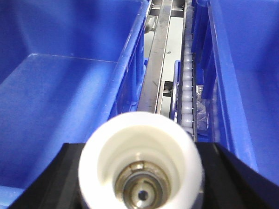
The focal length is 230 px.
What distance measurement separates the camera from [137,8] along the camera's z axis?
488 mm

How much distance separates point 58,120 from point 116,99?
0.229 metres

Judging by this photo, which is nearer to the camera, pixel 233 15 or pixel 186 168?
pixel 186 168

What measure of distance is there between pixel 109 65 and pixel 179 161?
52.1 centimetres

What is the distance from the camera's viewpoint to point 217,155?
9.6 centimetres

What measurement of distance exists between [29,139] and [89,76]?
0.202 meters

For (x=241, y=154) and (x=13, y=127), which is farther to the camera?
(x=13, y=127)

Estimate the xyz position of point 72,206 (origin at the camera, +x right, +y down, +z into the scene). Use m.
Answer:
(-0.021, 0.032, 0.074)

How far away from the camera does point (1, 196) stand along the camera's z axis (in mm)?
184

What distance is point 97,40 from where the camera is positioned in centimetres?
56.5

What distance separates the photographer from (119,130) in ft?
0.308

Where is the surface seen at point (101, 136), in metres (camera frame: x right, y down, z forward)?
(-0.015, 0.013, 0.091)

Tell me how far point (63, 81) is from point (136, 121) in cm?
48.4

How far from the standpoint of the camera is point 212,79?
1.362 ft

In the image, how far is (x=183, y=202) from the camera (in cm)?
7.5

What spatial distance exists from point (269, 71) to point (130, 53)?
1.207 ft

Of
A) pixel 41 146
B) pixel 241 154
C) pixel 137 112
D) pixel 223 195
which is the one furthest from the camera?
pixel 41 146

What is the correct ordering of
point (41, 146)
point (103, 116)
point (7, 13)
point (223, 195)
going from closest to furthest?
point (223, 195), point (103, 116), point (41, 146), point (7, 13)

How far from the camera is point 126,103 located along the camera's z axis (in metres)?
0.428

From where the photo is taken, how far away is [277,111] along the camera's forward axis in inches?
18.32

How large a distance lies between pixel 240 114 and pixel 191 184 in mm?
169

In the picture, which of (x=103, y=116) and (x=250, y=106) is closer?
(x=103, y=116)

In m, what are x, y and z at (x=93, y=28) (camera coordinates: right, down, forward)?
(-0.110, -0.184, 0.545)
